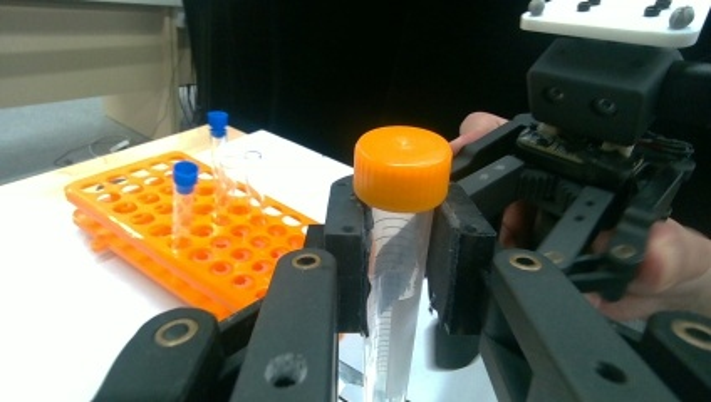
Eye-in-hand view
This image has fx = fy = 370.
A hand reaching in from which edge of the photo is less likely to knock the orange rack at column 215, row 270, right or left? right
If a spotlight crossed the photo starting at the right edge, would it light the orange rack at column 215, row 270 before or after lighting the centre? after
